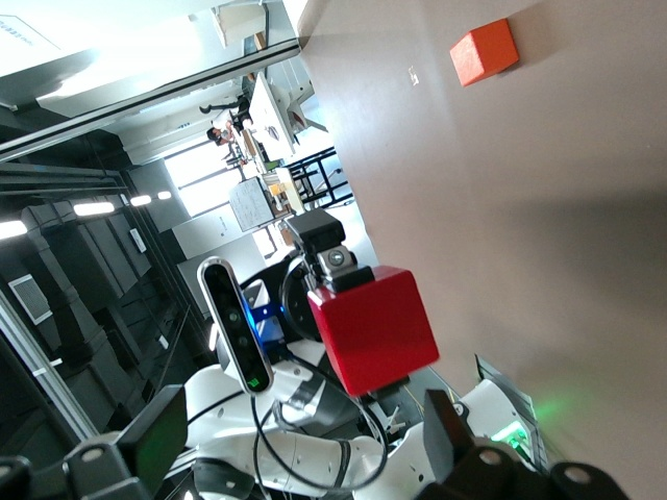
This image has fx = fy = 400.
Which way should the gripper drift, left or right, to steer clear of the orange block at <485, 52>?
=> left
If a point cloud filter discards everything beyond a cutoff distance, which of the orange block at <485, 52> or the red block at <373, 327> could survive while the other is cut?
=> the red block
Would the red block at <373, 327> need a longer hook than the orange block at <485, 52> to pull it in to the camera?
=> no
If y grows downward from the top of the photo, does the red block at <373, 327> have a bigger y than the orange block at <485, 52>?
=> yes
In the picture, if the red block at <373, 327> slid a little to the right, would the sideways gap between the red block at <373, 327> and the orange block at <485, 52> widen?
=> no
